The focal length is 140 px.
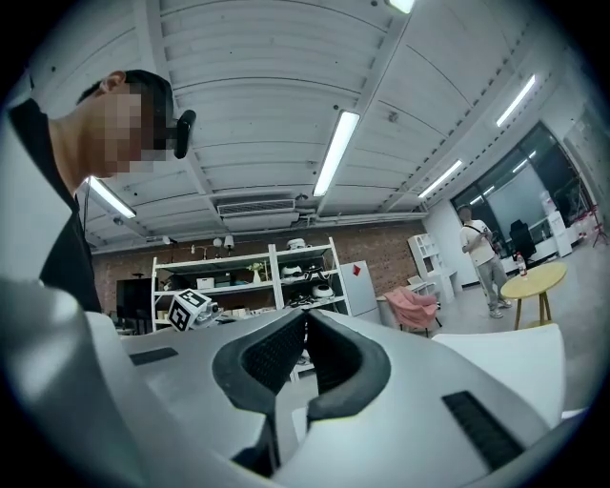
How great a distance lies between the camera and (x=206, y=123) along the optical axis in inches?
44.22

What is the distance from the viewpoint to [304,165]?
2.057 metres

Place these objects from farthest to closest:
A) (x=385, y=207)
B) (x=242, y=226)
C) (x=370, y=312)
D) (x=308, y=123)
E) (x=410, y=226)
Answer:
1. (x=410, y=226)
2. (x=385, y=207)
3. (x=242, y=226)
4. (x=370, y=312)
5. (x=308, y=123)

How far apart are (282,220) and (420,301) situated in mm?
2989

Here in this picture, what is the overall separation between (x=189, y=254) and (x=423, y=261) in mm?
5677

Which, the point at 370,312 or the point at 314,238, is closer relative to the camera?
the point at 370,312

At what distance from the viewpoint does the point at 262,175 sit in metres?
2.075

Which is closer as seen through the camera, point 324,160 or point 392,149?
point 324,160

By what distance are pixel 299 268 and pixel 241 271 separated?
114.3cm

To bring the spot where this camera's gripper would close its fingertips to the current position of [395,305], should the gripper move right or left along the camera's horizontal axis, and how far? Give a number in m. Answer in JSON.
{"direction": "right", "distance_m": 1.465}

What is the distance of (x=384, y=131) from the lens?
1.618 m

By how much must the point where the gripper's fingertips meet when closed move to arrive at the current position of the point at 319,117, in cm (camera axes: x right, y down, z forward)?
(16.3, -147.2, 127.9)

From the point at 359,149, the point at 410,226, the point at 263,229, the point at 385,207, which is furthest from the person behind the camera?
the point at 410,226

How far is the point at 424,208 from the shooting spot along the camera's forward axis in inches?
156.08

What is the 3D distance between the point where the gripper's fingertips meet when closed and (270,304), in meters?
2.653

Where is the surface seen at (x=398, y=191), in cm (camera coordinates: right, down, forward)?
(224.4, -117.1, 305.8)

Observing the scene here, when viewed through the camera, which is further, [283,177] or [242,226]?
[242,226]

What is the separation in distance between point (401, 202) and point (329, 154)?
3.300m

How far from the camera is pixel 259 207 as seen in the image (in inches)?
93.07

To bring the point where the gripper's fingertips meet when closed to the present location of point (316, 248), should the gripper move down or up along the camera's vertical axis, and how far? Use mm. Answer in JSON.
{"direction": "down", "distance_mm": 99}

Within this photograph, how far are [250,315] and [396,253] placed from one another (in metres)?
3.692

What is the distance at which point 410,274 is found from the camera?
10.982 feet

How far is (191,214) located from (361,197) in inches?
146.71

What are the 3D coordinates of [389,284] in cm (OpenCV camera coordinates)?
(199.6, 109.1, 311.0)

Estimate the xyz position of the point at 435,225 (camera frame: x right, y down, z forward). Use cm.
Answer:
(421.5, -45.4, 379.2)

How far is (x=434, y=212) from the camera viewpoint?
3.789m

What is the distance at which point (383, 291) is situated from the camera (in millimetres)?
3014
